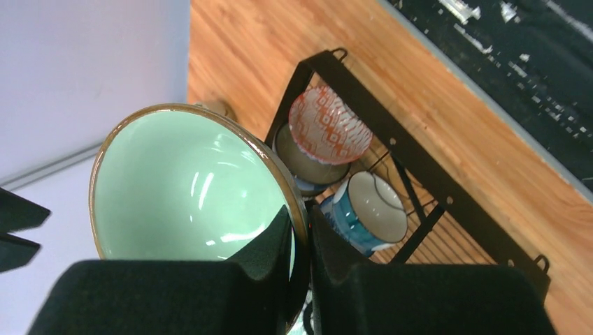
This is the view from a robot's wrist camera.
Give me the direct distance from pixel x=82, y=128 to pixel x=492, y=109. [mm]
888
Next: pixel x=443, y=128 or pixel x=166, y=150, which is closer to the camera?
pixel x=166, y=150
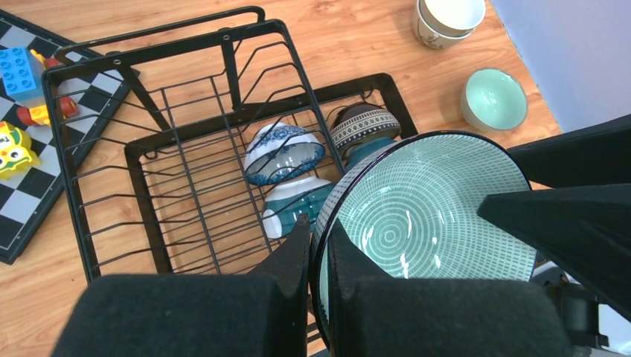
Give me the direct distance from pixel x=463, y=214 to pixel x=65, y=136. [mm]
293
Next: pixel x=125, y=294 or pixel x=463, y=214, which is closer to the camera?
pixel x=125, y=294
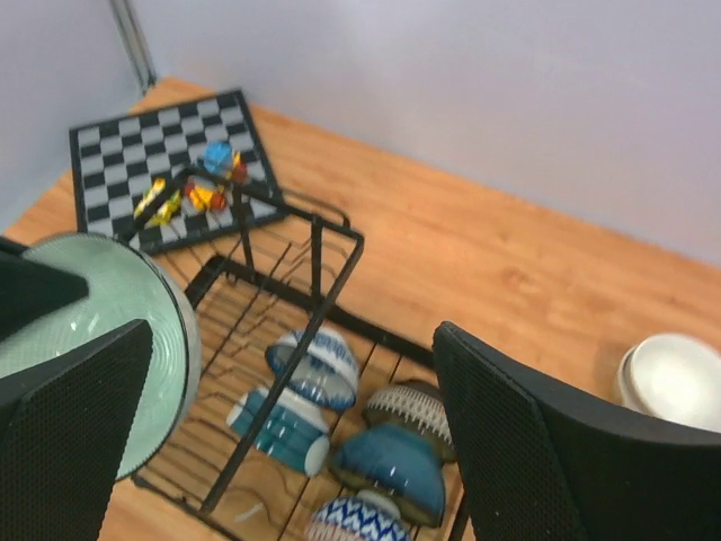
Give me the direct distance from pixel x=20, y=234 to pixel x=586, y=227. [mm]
887
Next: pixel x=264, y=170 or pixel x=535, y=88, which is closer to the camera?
pixel x=535, y=88
